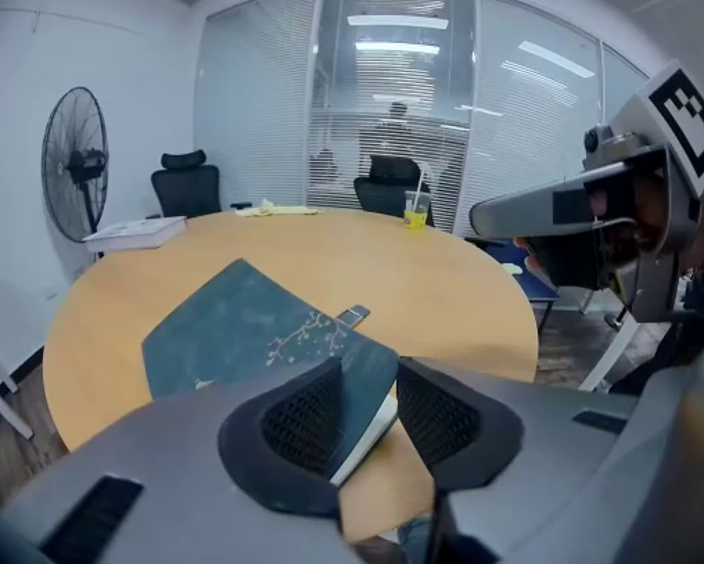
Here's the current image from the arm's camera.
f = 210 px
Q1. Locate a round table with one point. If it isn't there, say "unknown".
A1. column 466, row 283

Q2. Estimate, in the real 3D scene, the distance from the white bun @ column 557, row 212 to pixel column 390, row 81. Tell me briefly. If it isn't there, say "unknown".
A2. unknown

